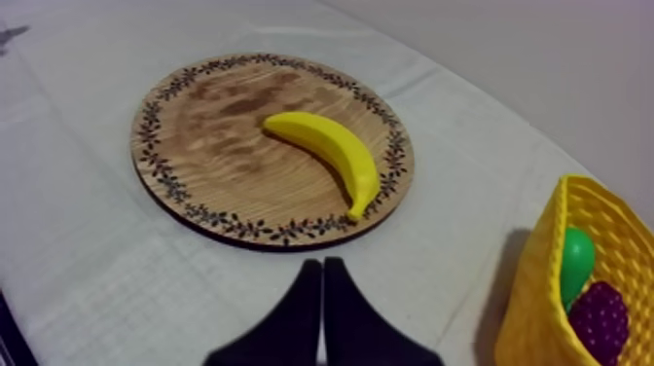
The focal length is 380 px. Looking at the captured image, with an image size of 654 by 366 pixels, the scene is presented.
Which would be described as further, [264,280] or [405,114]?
[405,114]

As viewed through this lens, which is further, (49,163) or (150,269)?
(49,163)

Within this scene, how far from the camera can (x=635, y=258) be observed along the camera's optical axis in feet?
1.04

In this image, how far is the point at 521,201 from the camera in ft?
1.41

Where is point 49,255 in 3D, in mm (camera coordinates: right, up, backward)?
(-230, -57, -234)

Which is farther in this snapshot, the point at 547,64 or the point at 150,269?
the point at 547,64

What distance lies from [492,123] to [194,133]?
41.8 cm

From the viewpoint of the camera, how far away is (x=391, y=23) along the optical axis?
64.2 centimetres

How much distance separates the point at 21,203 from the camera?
251 mm

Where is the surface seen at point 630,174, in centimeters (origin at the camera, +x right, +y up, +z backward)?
(49.2, 1.7, -49.8)

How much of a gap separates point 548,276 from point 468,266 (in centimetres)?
12.0

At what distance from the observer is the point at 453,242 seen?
35.6 centimetres

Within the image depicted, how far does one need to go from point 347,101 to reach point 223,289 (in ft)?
0.92

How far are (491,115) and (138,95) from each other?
497 mm

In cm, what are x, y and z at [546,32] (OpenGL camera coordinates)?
(33.2, 24.2, -50.1)

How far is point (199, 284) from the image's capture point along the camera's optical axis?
262 millimetres

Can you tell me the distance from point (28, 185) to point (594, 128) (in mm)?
753

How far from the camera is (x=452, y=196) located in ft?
1.31

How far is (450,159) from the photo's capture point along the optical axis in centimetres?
44.4

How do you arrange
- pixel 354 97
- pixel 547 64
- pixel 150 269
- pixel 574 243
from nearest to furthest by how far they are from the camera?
pixel 150 269, pixel 574 243, pixel 354 97, pixel 547 64

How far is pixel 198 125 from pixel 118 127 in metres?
0.09

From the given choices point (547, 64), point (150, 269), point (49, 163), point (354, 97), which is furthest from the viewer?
point (547, 64)

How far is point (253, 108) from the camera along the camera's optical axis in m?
0.41
